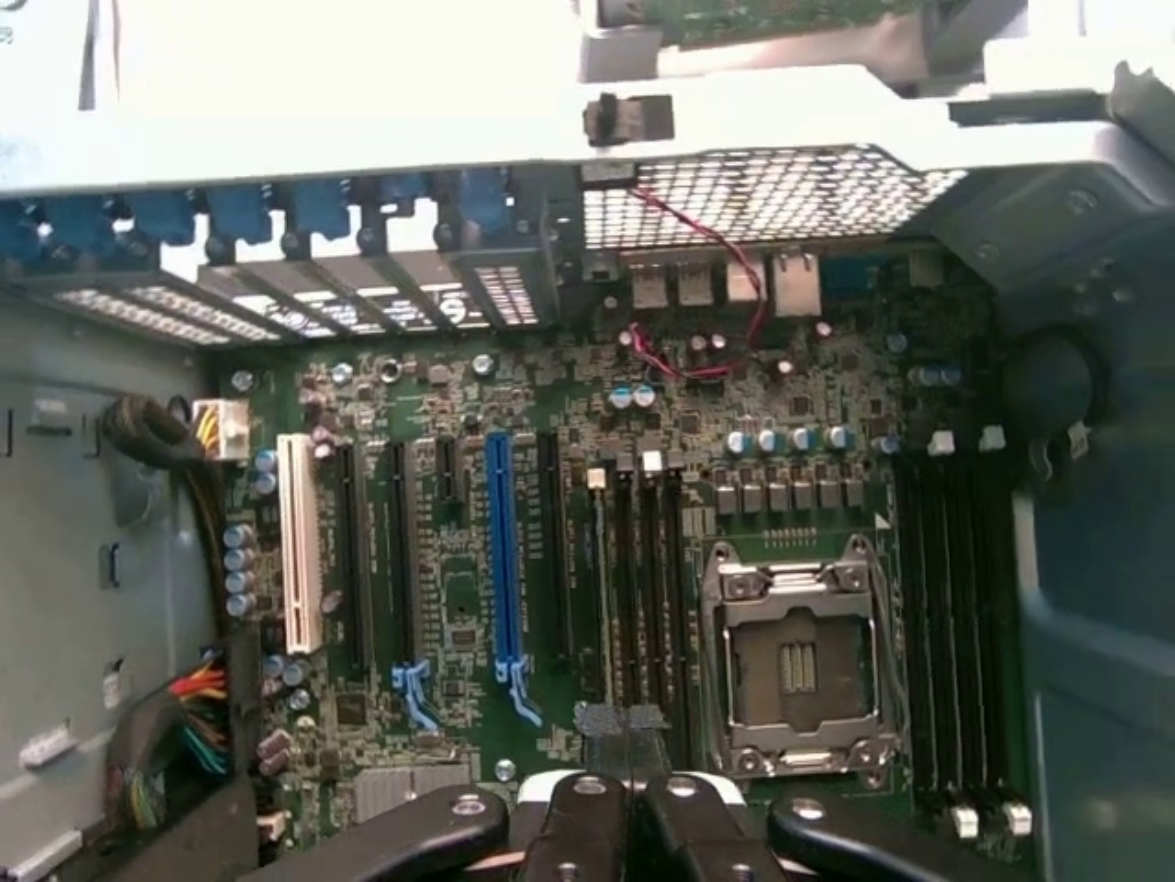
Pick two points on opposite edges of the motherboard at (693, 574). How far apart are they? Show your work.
Physical size ≈ 30.9 cm
Edge pixels: (230, 602), (991, 557)
Size in pixels = sqrt((991 - 230)^2 + (602 - 557)^2) = 762 px
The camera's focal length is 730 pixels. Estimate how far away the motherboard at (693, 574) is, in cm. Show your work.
Depth = focal length * physical size / size in pixels = 730 * 30.9 / 762 = 29.6 cm
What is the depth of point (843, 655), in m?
0.291
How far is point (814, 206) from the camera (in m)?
0.229
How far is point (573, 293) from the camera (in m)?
0.294
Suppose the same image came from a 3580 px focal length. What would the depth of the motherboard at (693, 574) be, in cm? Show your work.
Depth = focal length * physical size / size in pixels = 3580 * 30.9 / 762 = 145.2 cm
